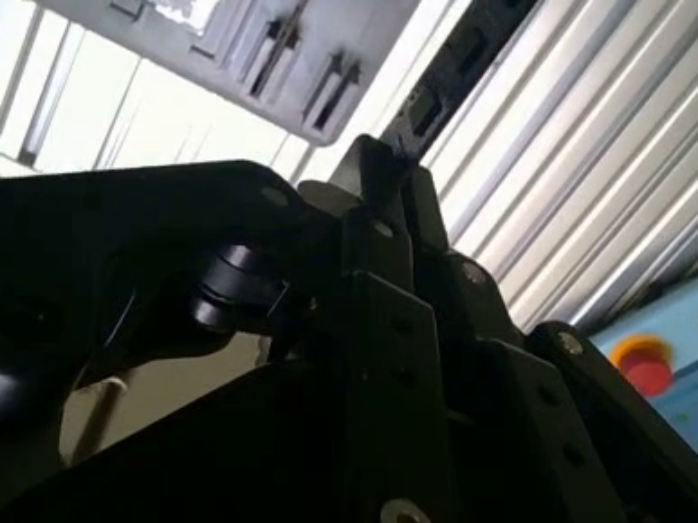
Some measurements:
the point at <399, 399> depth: 3.1 inches.
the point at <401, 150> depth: 5.9 inches.
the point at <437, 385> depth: 3.3 inches.
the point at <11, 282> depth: 2.9 inches.
